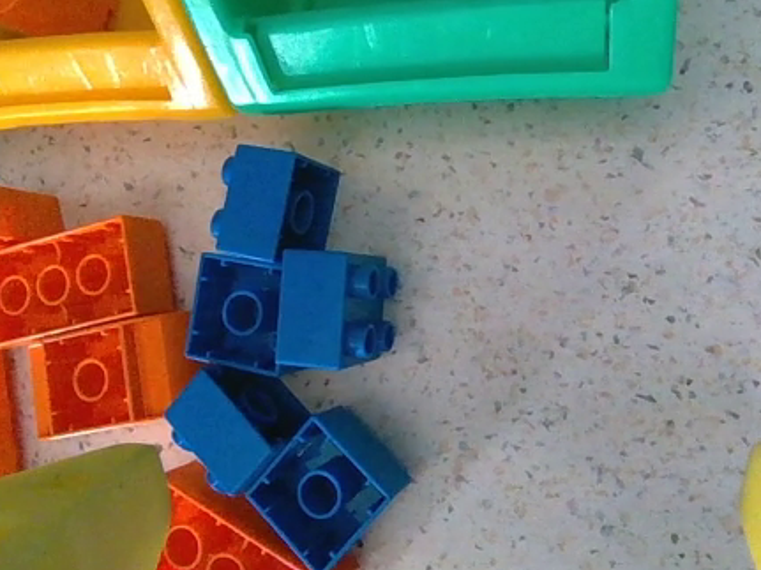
> Is the blue brick @ (x=281, y=196) to the right or left of the gripper in the image? Format: JSON
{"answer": "left"}
> would the gripper's fingertips end up short of the blue brick @ (x=281, y=196) after going 6 centimetres forward? Format: JSON
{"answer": true}
